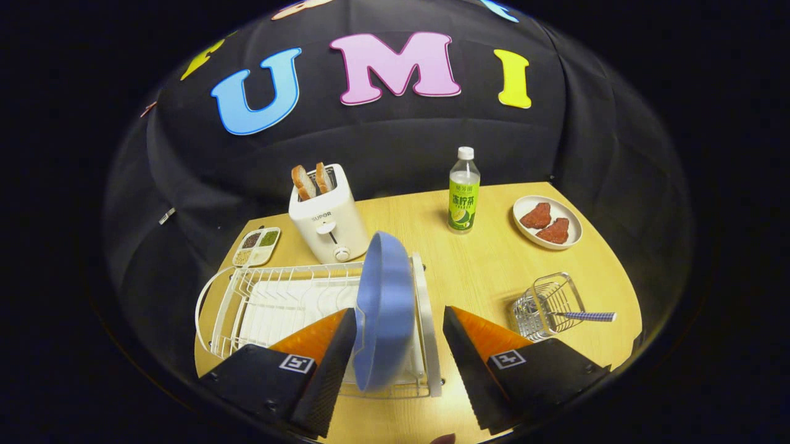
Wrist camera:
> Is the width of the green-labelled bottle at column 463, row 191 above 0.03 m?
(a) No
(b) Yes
b
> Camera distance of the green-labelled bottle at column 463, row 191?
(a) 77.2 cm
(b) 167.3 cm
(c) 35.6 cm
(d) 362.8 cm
c
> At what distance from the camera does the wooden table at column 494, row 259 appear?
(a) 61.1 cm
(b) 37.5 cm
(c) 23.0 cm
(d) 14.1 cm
b
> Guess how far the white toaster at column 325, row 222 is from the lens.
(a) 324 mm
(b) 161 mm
a
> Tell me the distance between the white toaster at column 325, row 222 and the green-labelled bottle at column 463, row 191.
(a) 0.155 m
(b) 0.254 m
b
